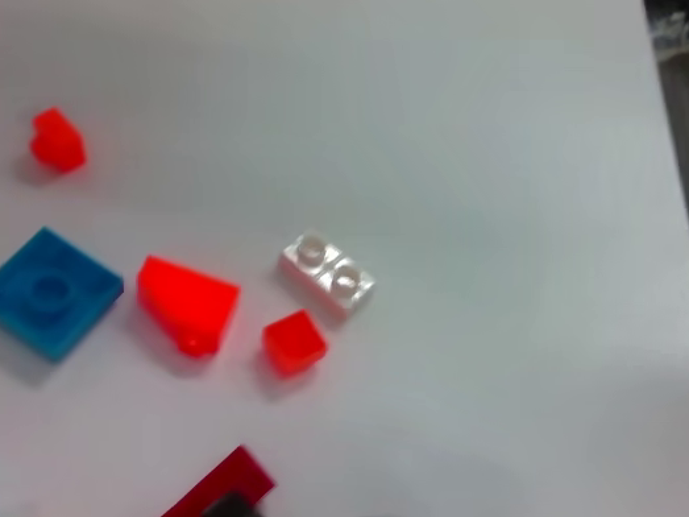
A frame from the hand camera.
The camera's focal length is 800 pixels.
Depth of the spot at pixel (297, 285) from the viewer?

27.5 centimeters or so.

If I drew a straight line from the spot at pixel (489, 376) to the spot at pixel (90, 50), how long would it be?

Around 19.3 centimeters.

If I'm looking through this camera, how far away is the spot at pixel (389, 489)?

Roughly 24.6 centimeters from the viewpoint.

What distance separates the spot at pixel (90, 50) from the camera?

Roughly 31.0 centimeters from the viewpoint.

